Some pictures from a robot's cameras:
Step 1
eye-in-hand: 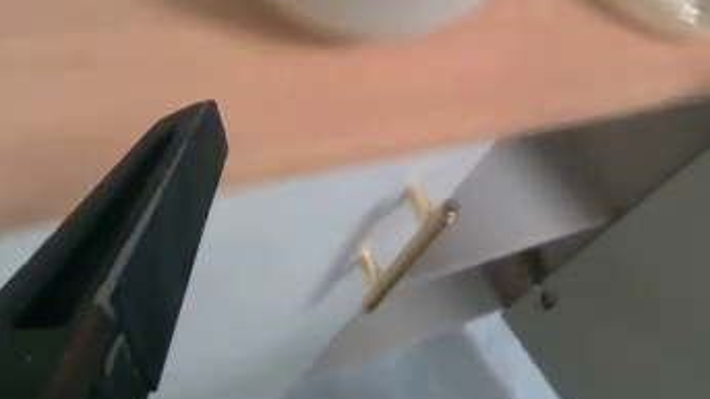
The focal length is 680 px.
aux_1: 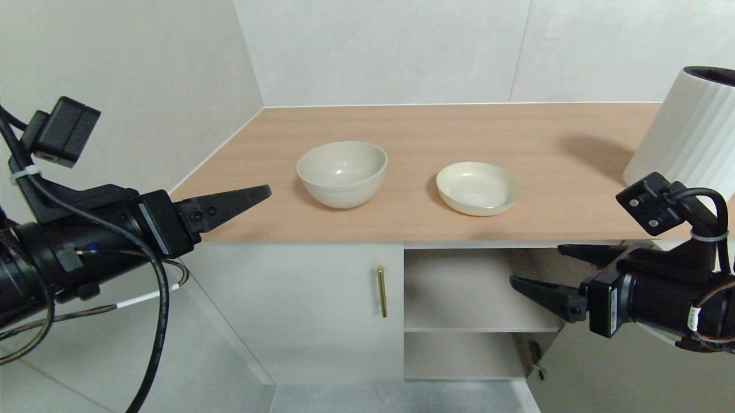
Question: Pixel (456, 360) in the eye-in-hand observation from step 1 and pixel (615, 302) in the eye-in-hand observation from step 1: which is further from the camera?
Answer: pixel (456, 360) in the eye-in-hand observation from step 1

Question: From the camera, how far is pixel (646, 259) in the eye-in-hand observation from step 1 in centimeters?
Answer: 75.9

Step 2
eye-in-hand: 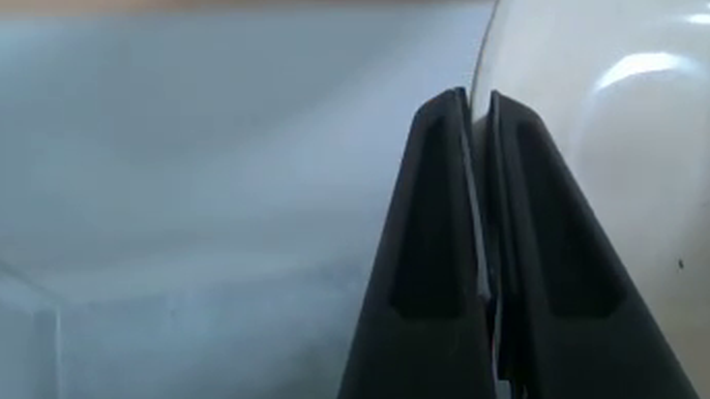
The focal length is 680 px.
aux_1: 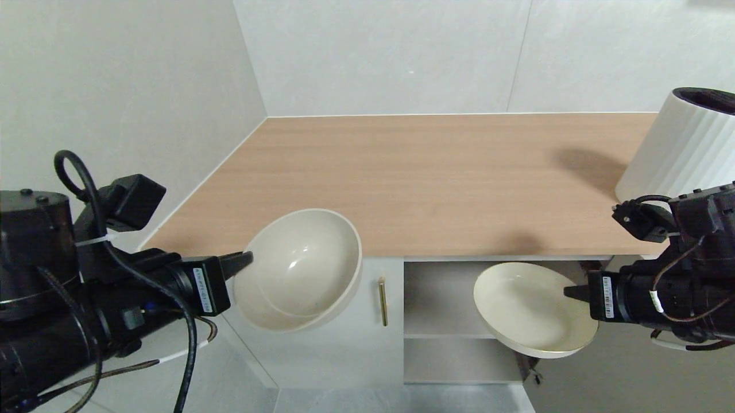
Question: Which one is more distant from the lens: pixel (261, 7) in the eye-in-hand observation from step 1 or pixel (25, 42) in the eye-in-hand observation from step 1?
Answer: pixel (261, 7) in the eye-in-hand observation from step 1

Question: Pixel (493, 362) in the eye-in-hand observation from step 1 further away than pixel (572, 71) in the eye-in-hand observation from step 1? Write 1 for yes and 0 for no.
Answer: 1

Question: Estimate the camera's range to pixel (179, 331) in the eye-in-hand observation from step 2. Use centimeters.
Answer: 90.3

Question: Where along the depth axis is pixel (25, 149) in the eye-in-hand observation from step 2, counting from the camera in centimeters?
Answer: 26.9

